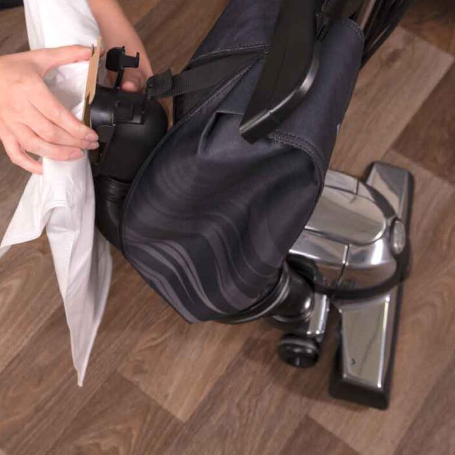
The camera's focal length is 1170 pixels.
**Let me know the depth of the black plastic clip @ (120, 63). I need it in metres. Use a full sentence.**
The camera is separated from the black plastic clip @ (120, 63) by 1.303 metres.

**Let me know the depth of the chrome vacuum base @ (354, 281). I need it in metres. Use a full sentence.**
The camera is separated from the chrome vacuum base @ (354, 281) by 1.780 metres.

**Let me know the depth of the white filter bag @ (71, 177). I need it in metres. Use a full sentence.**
The camera is separated from the white filter bag @ (71, 177) by 1.267 metres.

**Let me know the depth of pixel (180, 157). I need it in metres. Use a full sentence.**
The camera is separated from pixel (180, 157) by 1.239 metres.

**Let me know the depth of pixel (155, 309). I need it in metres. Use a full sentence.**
The camera is separated from pixel (155, 309) by 1.897 metres.

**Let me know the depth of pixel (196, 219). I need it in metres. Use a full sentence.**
The camera is separated from pixel (196, 219) by 1.322 metres.

